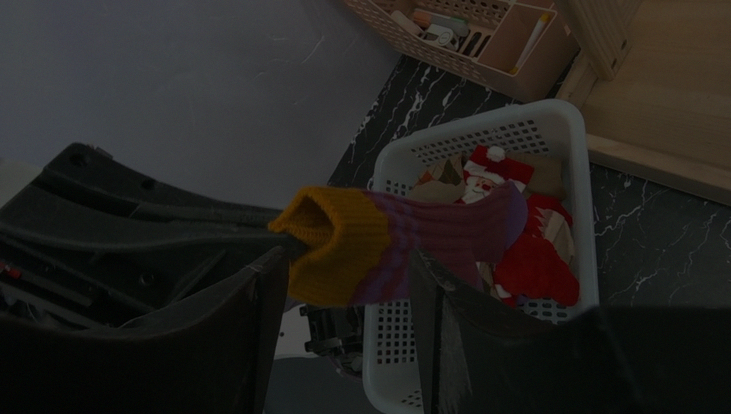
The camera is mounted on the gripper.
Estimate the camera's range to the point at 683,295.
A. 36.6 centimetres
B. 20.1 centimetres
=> A. 36.6 centimetres
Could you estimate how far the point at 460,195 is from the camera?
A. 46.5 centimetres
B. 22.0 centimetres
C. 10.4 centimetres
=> A. 46.5 centimetres
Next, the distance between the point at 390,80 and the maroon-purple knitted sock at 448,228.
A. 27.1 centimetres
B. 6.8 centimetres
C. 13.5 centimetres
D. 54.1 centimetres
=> D. 54.1 centimetres
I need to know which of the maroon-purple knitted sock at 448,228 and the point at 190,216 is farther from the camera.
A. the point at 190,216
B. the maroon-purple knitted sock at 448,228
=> B. the maroon-purple knitted sock at 448,228
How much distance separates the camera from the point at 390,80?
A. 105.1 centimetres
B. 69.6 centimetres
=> B. 69.6 centimetres
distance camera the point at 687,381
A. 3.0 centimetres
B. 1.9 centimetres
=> A. 3.0 centimetres
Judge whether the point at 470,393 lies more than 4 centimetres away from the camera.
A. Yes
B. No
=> A. Yes
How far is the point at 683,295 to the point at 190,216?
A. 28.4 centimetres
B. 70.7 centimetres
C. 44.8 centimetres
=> C. 44.8 centimetres
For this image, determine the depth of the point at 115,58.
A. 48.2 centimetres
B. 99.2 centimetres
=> A. 48.2 centimetres
